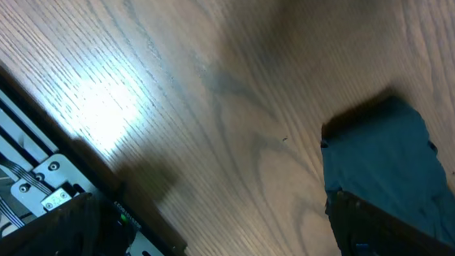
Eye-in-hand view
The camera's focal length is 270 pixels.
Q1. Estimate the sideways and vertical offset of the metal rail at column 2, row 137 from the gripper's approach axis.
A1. It's 21.4 cm to the left and 6.7 cm down.

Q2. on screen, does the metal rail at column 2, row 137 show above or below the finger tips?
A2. In the shot, the metal rail at column 2, row 137 is above the finger tips.

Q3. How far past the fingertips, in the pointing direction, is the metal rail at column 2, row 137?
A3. About 15.4 cm along the axis.

